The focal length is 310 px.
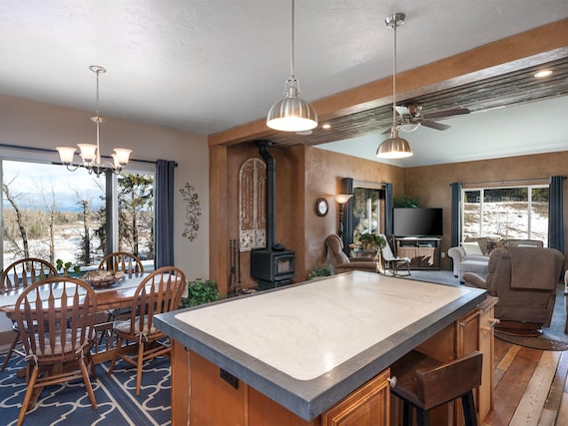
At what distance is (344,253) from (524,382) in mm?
3927

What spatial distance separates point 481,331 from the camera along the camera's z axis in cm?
202

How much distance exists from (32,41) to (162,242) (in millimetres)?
2813

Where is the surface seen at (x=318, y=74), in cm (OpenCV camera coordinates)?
(33, -133, 296)

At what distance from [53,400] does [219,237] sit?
3.03 m

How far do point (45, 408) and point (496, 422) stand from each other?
3.24 meters

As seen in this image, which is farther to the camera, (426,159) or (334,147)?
(426,159)

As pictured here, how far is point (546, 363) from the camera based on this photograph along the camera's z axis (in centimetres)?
302

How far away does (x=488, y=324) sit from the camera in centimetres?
212

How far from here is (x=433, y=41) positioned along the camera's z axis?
7.95 ft

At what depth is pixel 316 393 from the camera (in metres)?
0.87

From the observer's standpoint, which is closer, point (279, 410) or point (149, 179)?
point (279, 410)

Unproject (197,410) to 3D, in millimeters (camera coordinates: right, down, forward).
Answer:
(-396, 899, 1392)

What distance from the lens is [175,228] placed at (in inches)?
188

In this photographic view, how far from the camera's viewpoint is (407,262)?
7.39 metres

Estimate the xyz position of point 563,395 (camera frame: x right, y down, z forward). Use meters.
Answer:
(2.20, 1.44, 2.50)

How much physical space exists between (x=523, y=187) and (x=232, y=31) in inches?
303

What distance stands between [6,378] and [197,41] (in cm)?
331

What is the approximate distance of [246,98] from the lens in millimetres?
3548

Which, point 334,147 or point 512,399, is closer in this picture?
point 512,399

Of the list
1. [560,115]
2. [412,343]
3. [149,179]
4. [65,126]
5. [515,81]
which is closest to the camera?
[412,343]

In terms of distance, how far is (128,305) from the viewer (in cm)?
262

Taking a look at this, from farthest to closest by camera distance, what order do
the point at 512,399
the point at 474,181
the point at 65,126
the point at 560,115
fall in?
1. the point at 474,181
2. the point at 560,115
3. the point at 65,126
4. the point at 512,399
